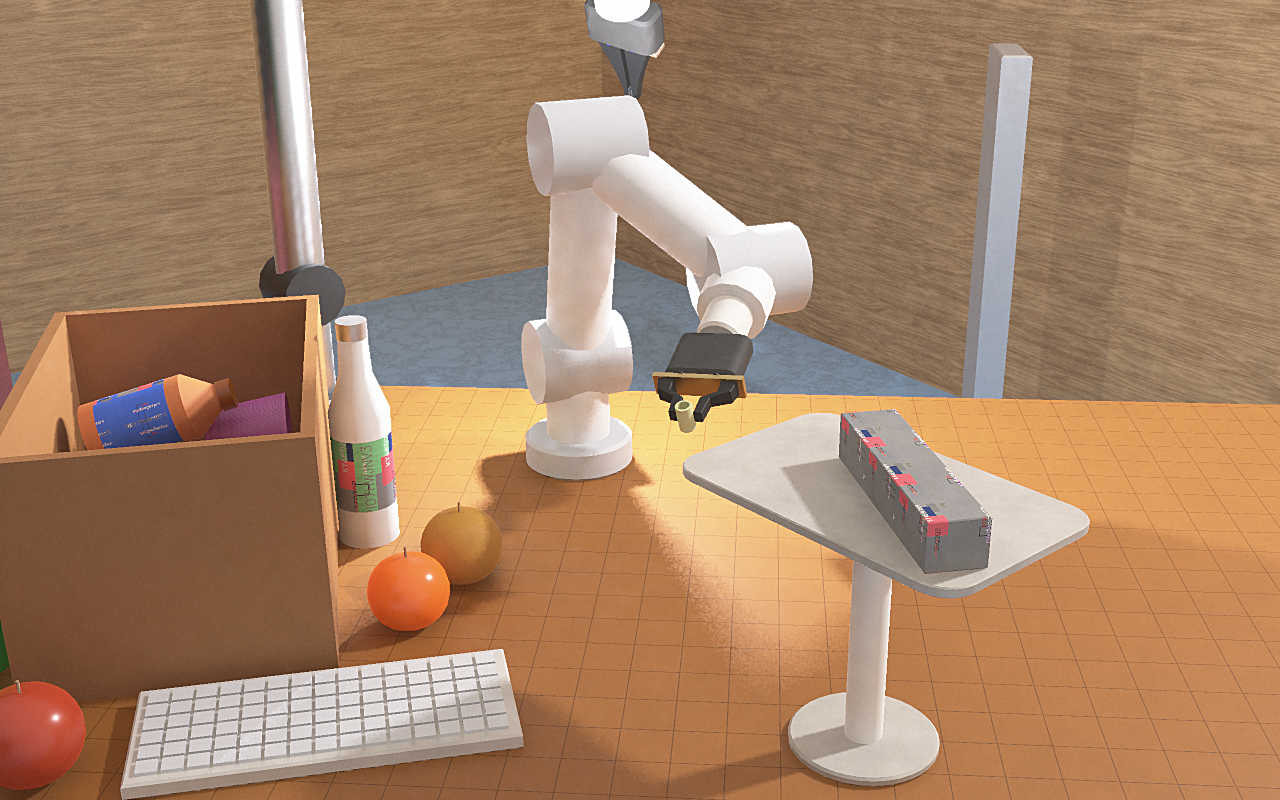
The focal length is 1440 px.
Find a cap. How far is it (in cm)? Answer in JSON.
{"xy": [685, 416], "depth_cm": 129.2}
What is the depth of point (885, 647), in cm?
109.4
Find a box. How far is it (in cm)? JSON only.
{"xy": [915, 492], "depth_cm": 96.2}
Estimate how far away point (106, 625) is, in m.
1.179
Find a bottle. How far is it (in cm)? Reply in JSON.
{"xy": [155, 413], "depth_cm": 136.6}
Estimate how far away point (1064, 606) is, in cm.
132.6
